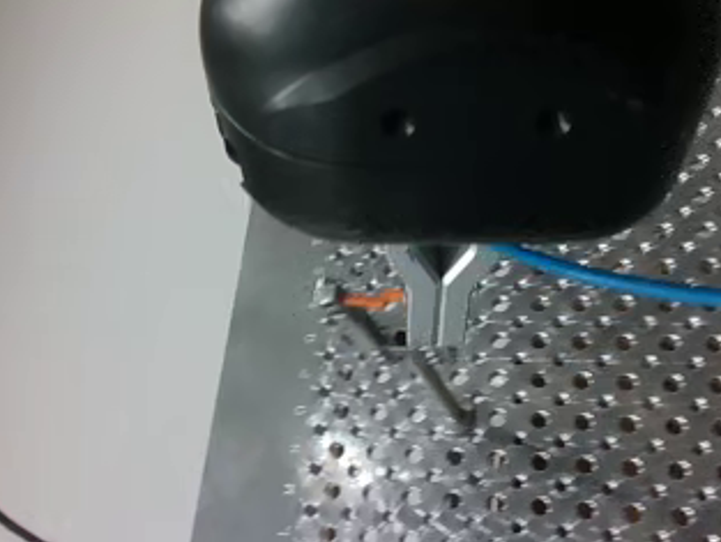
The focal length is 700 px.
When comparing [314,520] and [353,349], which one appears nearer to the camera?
[314,520]

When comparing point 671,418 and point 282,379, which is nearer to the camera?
point 671,418

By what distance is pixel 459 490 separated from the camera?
0.327 meters

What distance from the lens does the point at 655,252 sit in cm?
35.0

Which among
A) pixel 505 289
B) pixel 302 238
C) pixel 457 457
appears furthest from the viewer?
pixel 302 238

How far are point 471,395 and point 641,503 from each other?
0.296 ft

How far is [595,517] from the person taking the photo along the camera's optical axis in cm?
30.6

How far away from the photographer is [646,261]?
0.349 m

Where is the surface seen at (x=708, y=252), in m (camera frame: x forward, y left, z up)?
(0.342, -0.172, 0.009)

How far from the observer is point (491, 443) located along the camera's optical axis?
33.1cm

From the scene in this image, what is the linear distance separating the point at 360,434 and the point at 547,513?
97 mm

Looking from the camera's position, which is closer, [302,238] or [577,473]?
[577,473]

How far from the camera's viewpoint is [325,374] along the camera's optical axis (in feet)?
1.211

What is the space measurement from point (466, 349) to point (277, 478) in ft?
0.381

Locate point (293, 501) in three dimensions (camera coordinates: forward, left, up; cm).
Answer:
(34.6, 3.3, -11.5)

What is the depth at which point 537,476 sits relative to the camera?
320 millimetres

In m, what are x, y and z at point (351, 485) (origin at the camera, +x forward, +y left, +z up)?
(0.342, 0.005, -0.106)

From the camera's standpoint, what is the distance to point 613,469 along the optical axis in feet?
1.023

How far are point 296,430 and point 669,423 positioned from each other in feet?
0.594

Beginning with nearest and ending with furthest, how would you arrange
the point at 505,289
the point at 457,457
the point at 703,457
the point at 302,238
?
the point at 703,457 → the point at 457,457 → the point at 505,289 → the point at 302,238

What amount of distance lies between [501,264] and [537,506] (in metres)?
0.124

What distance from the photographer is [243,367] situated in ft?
1.257

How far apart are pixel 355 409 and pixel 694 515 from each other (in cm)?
16.2
